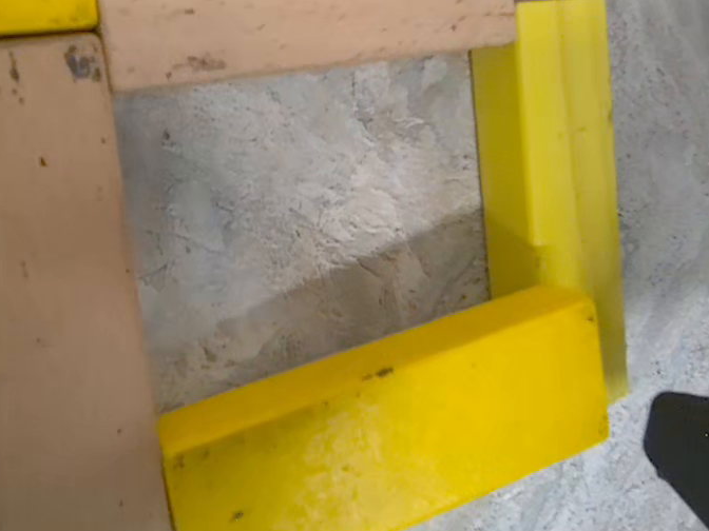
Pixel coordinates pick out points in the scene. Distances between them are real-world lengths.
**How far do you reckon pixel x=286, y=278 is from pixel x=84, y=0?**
It's about 6 cm.

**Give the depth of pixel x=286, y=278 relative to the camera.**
It's about 14 cm away.

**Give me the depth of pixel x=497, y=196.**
That's 16 cm.

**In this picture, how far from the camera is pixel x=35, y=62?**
Roughly 9 cm.

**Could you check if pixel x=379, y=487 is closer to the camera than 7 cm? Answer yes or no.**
no

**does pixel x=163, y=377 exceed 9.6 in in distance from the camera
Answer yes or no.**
no

